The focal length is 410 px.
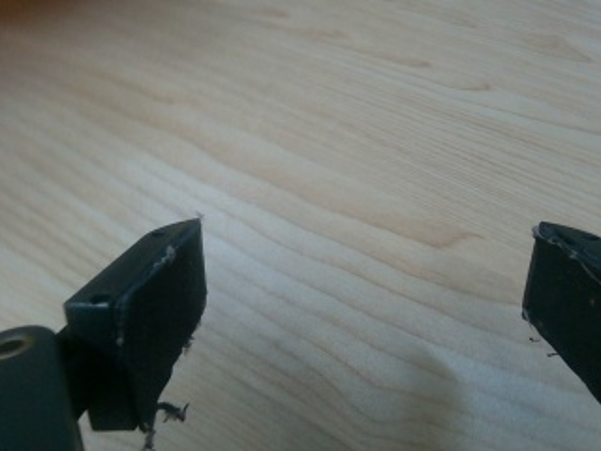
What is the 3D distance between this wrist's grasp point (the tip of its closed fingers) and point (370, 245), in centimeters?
3.1

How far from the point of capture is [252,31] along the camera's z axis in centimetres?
21.8

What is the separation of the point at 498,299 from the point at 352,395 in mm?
59

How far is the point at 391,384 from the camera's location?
4.46 inches

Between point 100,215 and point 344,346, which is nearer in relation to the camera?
point 344,346

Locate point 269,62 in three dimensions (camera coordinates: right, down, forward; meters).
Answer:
(-0.015, -0.080, 0.201)

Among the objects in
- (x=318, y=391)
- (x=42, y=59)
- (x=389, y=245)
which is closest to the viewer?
(x=318, y=391)

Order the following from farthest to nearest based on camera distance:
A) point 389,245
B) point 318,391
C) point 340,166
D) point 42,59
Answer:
point 42,59
point 340,166
point 389,245
point 318,391

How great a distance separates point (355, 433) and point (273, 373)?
2.7cm

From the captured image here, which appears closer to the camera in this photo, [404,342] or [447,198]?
[404,342]

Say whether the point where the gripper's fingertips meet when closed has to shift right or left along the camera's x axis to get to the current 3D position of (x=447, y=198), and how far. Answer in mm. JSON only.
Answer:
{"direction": "right", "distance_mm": 42}

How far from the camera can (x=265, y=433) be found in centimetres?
10.5

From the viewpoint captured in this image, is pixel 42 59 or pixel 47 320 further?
pixel 42 59

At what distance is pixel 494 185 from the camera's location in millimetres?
162

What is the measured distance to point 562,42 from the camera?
23.4 cm

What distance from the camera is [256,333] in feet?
0.395

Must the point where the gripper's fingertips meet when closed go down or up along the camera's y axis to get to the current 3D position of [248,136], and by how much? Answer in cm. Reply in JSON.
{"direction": "up", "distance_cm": 4.3}

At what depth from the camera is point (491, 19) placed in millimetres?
244

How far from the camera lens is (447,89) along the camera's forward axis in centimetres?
19.8

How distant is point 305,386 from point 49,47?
194 millimetres

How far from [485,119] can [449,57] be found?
0.166 feet

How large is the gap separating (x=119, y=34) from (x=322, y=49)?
101 millimetres

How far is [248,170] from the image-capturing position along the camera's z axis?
15.8cm

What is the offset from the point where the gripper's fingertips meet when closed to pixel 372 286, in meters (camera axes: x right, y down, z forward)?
(0.008, 0.013, 0.020)

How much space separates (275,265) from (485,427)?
0.076 m

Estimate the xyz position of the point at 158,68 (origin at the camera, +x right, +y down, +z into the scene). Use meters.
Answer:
(-0.066, -0.073, 0.193)

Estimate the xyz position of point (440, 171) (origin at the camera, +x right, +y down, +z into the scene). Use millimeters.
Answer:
(57, -22, 164)
